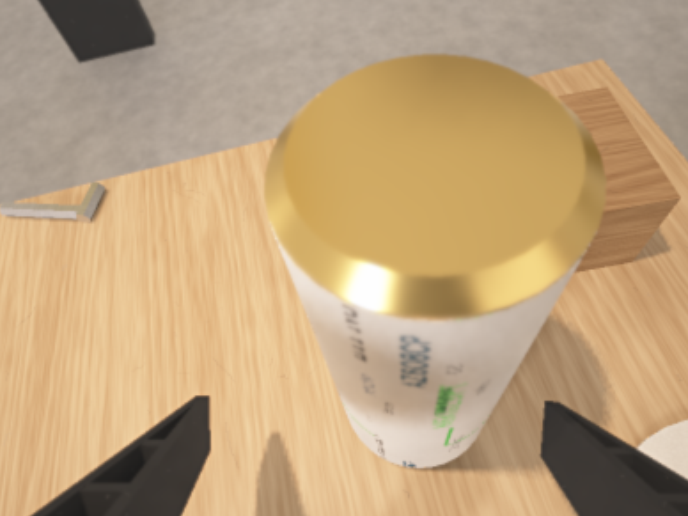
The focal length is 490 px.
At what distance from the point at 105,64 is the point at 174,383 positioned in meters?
1.910

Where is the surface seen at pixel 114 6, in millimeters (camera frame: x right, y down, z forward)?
(-780, -854, 1648)

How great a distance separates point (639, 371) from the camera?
18.5 cm

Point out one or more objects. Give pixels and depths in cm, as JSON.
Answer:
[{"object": "can", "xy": [431, 238], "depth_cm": 6.7}, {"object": "hex key", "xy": [59, 210], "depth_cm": 24.9}]

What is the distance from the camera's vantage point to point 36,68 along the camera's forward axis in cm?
180.0

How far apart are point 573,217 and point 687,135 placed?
1.563 m

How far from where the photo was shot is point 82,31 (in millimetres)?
1692

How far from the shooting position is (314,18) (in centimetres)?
177.4

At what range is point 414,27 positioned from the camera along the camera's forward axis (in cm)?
168.4

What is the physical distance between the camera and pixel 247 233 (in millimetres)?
237

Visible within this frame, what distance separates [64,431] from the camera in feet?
0.642

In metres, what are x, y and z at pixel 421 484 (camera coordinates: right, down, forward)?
(0.027, 0.079, 0.173)

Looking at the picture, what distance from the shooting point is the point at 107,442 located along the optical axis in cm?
19.2
